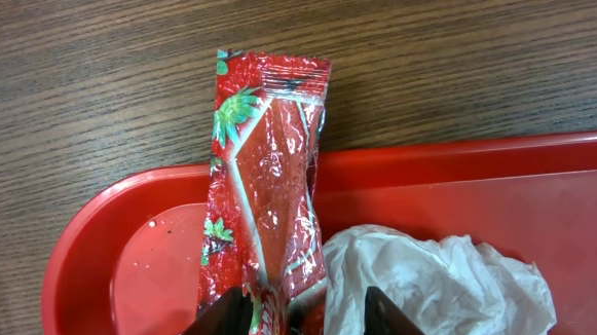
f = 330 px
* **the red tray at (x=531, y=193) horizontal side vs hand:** right
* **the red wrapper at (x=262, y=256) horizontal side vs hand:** left
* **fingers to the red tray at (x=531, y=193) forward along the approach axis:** 3.9cm
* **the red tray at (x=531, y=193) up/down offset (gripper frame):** 1.5cm up
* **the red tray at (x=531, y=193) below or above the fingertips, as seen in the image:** above
